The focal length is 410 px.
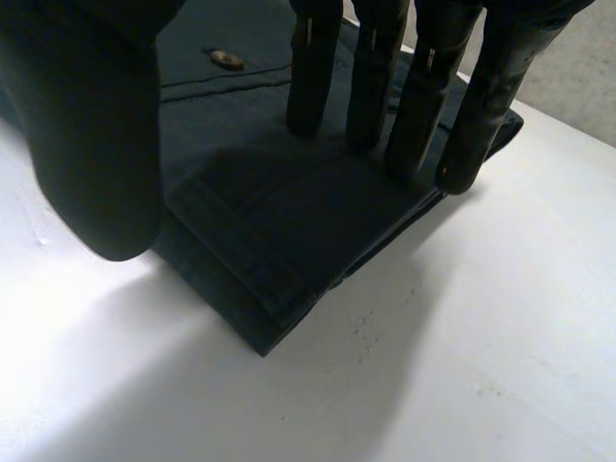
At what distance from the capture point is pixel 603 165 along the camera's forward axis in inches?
18.96

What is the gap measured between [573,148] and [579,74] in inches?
4.75

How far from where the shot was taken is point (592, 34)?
1.675ft

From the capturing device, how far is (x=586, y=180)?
0.444 meters

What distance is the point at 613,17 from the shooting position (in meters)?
0.494

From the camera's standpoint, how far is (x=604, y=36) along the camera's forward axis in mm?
506

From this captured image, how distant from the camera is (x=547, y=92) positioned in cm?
56.1

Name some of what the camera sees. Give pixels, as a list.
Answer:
- small button (227, 57)

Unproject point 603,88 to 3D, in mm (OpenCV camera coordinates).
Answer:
(386, -187, 525)

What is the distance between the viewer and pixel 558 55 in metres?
0.538

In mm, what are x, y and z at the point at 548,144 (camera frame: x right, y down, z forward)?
(288, -104, 483)

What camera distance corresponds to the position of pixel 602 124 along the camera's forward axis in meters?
0.541
